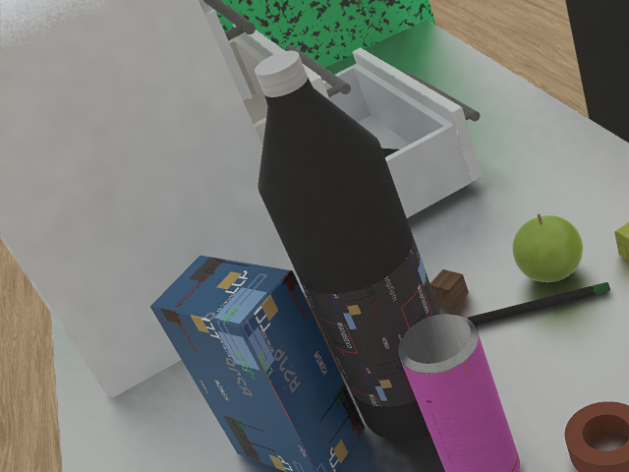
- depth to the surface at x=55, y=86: 71.1 centimeters
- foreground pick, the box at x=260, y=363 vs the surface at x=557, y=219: The box at x=260, y=363
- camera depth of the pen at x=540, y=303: 74.5 centimeters
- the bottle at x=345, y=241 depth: 57.6 centimeters
